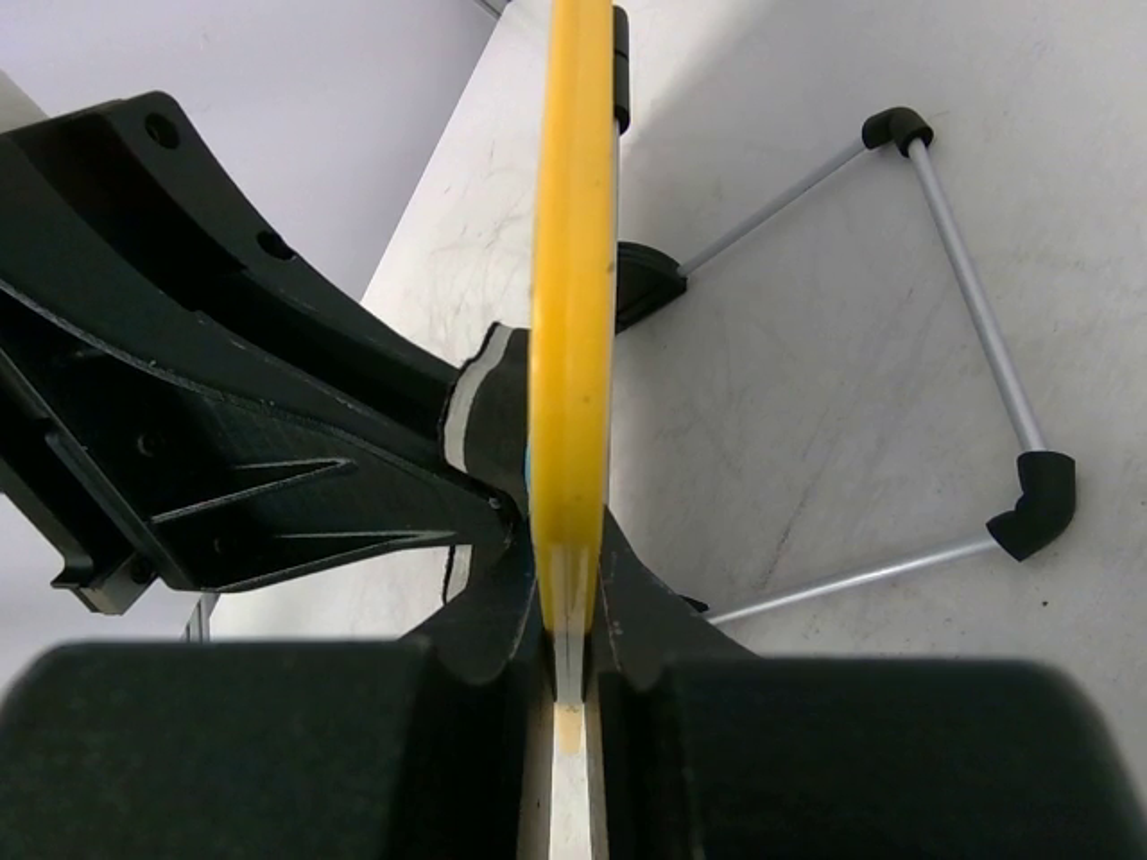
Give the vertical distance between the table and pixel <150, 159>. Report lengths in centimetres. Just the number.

18.5

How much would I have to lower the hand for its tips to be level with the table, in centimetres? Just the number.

9.0

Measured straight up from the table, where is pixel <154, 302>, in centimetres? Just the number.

17.4

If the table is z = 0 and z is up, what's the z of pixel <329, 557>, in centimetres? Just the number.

12.2

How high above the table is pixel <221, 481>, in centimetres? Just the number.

14.8

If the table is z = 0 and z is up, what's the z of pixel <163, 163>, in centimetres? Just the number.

18.3

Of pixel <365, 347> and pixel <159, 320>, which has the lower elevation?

pixel <365, 347>

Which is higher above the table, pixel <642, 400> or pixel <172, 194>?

pixel <172, 194>

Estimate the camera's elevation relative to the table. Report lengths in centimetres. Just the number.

17.7

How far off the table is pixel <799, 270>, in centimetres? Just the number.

0.0

